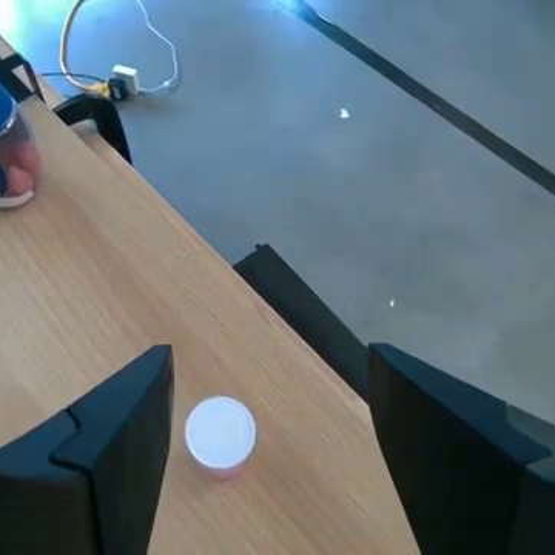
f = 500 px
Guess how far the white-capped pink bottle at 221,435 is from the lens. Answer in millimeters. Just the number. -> 185
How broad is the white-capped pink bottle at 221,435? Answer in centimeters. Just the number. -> 2.8
